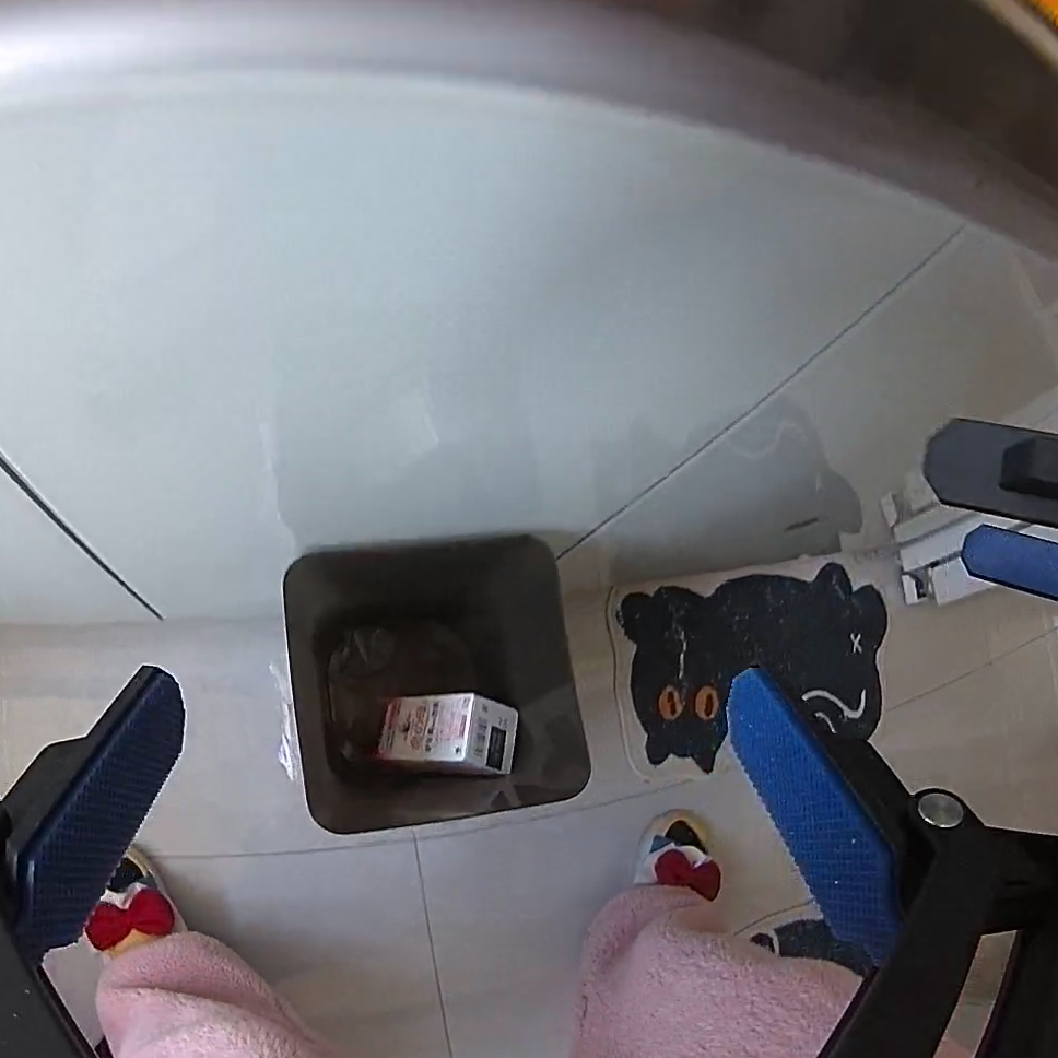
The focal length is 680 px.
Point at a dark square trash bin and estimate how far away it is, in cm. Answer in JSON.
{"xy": [552, 653], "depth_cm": 48.2}
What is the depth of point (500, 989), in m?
0.667
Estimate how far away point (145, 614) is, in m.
0.654
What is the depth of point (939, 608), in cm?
104.0
